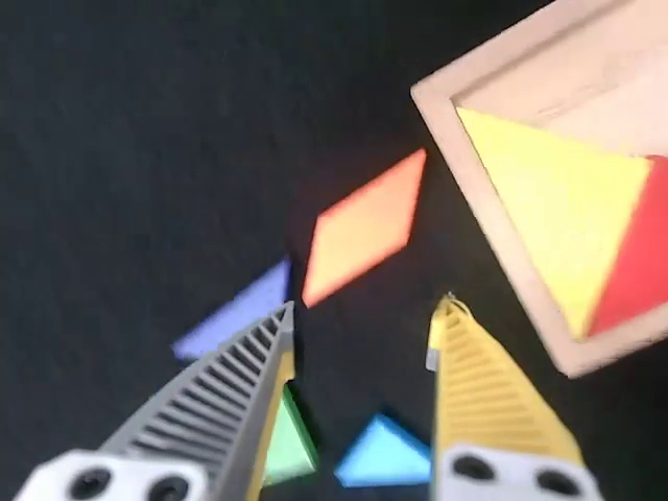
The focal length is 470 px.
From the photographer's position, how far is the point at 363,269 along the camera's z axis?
0.614 feet

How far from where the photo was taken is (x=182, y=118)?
0.188 meters

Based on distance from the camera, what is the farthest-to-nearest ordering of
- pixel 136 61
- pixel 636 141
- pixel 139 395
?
pixel 139 395 > pixel 136 61 > pixel 636 141

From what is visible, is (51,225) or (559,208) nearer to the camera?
(559,208)

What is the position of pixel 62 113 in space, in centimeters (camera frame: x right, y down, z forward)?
(-10.7, -5.4, 19.6)

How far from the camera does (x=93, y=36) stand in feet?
0.618

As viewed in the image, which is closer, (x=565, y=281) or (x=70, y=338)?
(x=565, y=281)

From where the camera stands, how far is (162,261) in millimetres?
200

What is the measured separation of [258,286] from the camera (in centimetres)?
19.3

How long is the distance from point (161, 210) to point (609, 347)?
17.9 centimetres

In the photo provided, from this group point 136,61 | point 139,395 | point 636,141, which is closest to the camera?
point 636,141

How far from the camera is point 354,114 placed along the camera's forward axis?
0.580 feet

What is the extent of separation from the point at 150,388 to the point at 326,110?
142 mm

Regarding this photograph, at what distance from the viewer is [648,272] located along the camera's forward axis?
0.166 m

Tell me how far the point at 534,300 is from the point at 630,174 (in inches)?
2.10

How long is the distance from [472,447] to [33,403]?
0.718 feet

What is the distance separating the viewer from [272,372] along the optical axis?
104 mm

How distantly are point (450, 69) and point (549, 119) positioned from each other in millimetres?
38

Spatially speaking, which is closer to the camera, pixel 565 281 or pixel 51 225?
pixel 565 281

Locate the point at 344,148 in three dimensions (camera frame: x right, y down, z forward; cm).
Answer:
(0.8, -3.6, 17.9)

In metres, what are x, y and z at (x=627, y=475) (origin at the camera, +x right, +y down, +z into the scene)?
(0.118, 0.089, 0.184)

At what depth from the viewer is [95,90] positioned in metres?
0.192

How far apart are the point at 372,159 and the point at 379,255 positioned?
0.037 meters
